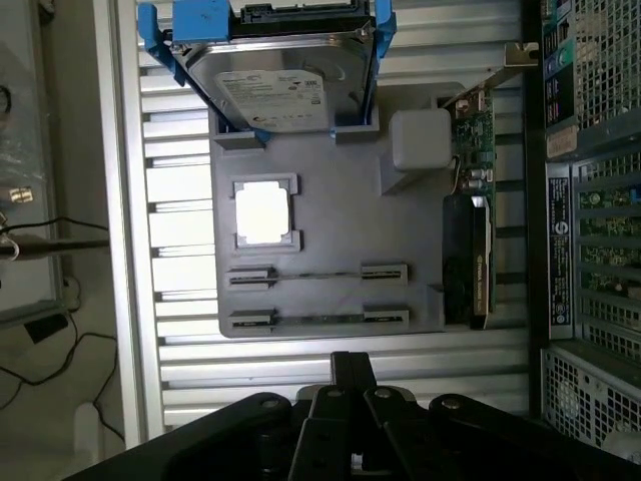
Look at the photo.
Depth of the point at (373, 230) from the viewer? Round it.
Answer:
Seen from the camera, the point at (373, 230) lies at a depth of 33 cm.
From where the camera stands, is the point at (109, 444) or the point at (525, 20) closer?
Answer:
Comparing the point at (109, 444) with the point at (525, 20), the nearer to the camera is the point at (525, 20).
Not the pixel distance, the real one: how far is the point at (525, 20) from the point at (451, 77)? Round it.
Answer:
The point at (525, 20) and the point at (451, 77) are 7 cm apart.
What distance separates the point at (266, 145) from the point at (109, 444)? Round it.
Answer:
The point at (266, 145) and the point at (109, 444) are 132 cm apart.
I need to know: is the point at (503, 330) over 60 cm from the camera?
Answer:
No.
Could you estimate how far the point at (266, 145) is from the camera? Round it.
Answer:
The camera is separated from the point at (266, 145) by 33 cm.
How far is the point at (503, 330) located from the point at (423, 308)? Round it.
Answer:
The estimated distance from the point at (423, 308) to the point at (503, 330) is 7 cm.
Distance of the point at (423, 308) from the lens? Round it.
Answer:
From the look of it, the point at (423, 308) is 33 cm from the camera.
